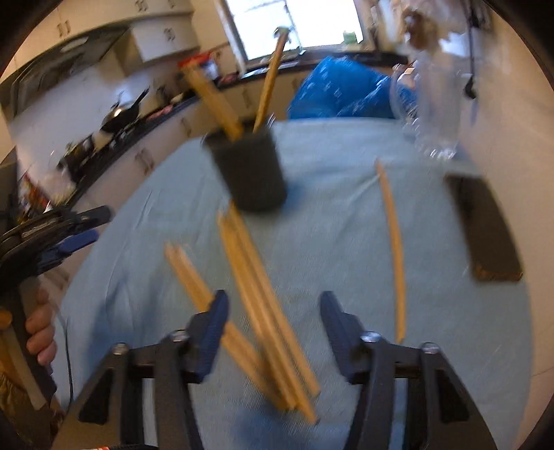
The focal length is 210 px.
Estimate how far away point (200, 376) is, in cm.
6.3
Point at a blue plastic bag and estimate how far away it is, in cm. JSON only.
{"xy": [341, 88], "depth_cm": 53.7}
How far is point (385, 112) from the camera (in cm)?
39.8
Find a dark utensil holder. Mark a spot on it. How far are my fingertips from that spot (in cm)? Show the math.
Where the fingertips would meet: at (275, 297), depth ≈ 12.9 cm
Dark utensil holder: at (249, 166), depth ≈ 20.9 cm
Ahead = object depth - fingertip depth = 20.9 - 12.9 = 8.0 cm
Right of the fingertips ≈ -2.6 cm
Down from the fingertips ≈ -11.1 cm
Distance = √(ahead² + right² + down²) = √(8.0² + (-2.6)² + (-11.1)²) = 13.9 cm
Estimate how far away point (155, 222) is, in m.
0.312
